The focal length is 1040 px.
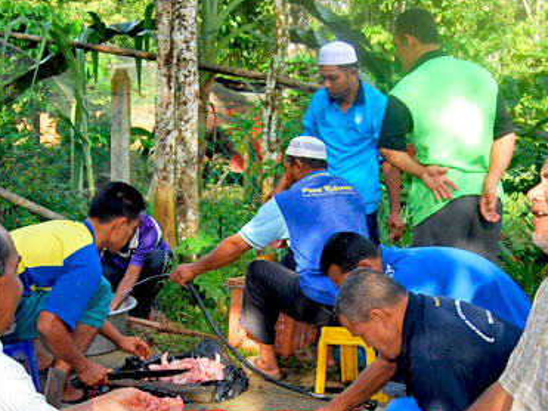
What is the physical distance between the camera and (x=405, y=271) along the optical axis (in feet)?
14.4

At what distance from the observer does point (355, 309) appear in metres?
3.56

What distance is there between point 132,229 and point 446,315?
1731mm

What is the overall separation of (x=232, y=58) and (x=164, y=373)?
3660 millimetres

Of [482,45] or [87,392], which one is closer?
[87,392]

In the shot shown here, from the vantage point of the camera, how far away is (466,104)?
16.5 feet

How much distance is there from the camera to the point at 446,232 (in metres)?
5.18

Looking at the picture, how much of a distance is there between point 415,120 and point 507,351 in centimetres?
186

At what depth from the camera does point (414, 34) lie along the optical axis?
527 cm

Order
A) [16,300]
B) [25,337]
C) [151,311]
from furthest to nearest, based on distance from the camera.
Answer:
[151,311]
[25,337]
[16,300]

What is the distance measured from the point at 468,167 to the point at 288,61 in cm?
246

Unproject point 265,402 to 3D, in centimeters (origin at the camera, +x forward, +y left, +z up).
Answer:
(497, 4, -94)

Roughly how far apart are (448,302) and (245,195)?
3.46 m

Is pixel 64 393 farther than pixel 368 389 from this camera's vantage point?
Yes

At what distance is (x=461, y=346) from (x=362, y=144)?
2221 mm

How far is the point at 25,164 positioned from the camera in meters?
7.50

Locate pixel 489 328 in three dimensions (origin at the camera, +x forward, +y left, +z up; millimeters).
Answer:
(3532, -722, -413)

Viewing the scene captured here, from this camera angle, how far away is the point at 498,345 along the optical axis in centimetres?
350

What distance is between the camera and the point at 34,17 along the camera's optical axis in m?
8.90

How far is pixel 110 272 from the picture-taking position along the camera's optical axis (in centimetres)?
592

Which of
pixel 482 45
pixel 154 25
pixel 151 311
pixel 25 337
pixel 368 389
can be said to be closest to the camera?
pixel 368 389

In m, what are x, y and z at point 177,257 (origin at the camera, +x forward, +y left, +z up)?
(6.58, 0.61, -0.33)

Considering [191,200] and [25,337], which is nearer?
[25,337]
